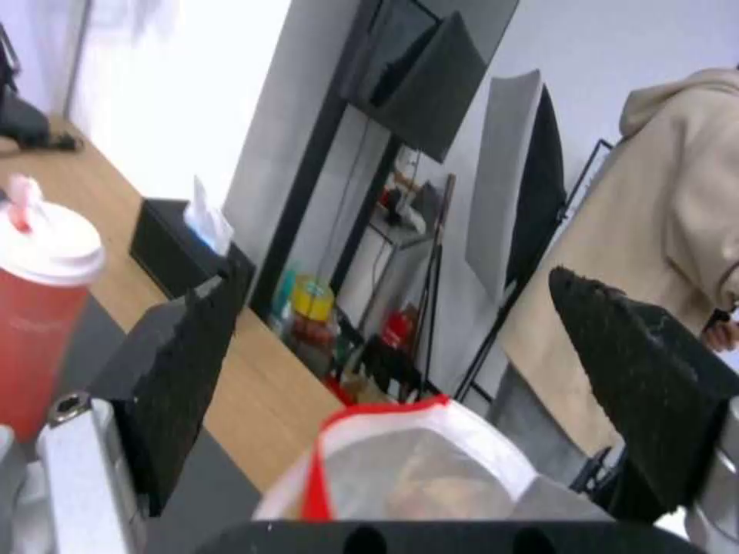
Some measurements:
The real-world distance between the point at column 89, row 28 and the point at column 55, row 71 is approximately 4.7 inches.
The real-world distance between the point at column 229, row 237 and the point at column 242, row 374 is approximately 7.5 inches.
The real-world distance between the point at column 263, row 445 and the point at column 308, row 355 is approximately 19.0 inches.
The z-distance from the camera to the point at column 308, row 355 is 42.5 inches.
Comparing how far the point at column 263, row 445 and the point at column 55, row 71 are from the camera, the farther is the point at column 55, row 71.
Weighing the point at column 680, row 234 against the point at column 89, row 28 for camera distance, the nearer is the point at column 680, row 234.
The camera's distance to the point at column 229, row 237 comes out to 26.8 inches.
